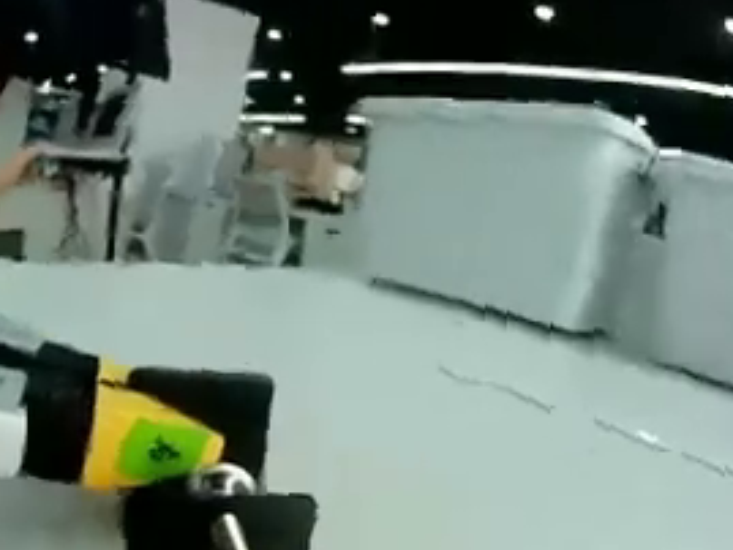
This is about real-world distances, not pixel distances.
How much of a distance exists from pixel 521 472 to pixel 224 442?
15.8 cm

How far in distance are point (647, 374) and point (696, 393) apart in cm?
6.8

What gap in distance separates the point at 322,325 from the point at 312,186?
332.8cm

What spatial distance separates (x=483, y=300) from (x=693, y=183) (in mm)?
330

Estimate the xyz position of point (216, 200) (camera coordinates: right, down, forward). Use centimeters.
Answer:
(-96.9, -50.1, 365.3)

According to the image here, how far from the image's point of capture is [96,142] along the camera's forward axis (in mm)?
1674

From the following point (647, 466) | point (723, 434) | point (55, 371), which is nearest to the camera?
point (55, 371)

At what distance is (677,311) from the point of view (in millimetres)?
605

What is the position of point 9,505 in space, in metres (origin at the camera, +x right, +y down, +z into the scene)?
(-0.118, 0.077, 0.154)

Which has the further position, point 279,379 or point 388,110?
point 388,110

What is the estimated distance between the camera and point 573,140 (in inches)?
26.05

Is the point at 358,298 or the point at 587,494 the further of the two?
the point at 358,298

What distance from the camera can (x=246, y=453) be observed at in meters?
0.187

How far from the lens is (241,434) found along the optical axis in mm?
185

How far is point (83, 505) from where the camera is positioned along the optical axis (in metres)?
0.167

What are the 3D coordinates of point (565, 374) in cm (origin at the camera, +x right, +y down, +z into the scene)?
(18.3, 8.6, 49.6)

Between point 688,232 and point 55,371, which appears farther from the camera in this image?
point 688,232

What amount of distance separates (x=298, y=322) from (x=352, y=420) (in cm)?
22.5

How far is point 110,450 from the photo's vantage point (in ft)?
0.479

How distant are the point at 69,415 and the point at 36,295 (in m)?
0.362

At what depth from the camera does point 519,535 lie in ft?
0.679

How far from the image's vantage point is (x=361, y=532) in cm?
19.2

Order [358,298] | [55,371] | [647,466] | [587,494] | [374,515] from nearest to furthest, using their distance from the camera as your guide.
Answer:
[55,371] < [374,515] < [587,494] < [647,466] < [358,298]
